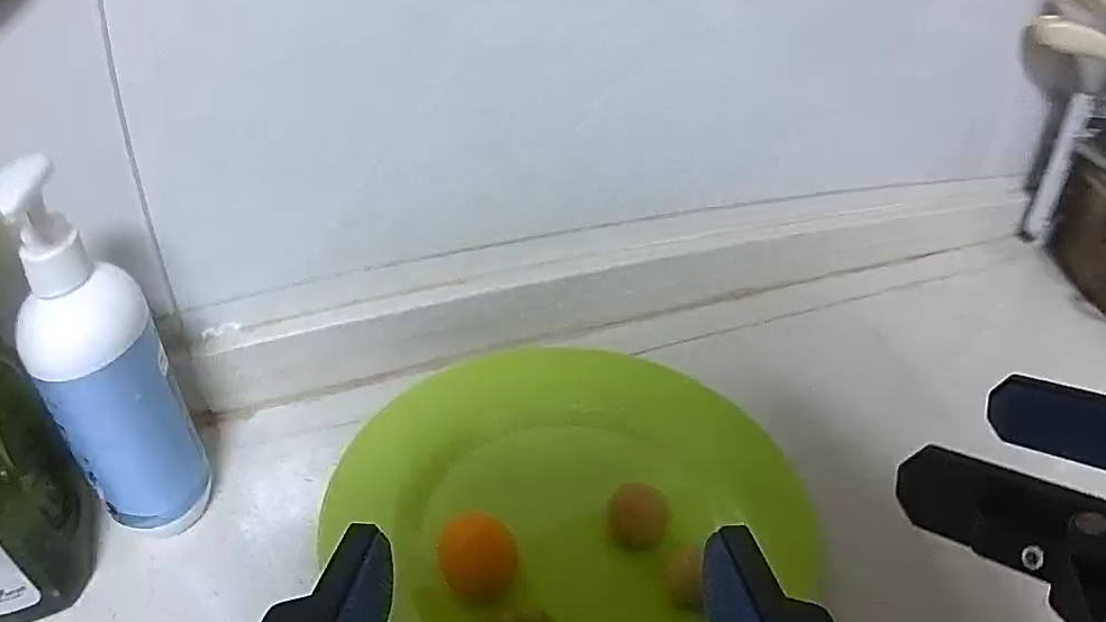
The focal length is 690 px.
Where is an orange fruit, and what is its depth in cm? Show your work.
Position in the image: (477, 551)
Endpoints: (477, 512), (477, 602)
Apparent size = 602 - 512 = 90 px
Real size ≈ 3.7 cm
Depth = focal length * real size / apparent size = 690 * 3.7 / 90 = 28.4 cm
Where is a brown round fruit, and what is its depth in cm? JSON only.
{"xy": [640, 511], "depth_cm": 29.2}
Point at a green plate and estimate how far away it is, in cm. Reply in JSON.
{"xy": [527, 440], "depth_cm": 34.9}
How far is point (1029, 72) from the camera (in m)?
0.458
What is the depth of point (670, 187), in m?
0.402
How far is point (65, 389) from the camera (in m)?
0.220
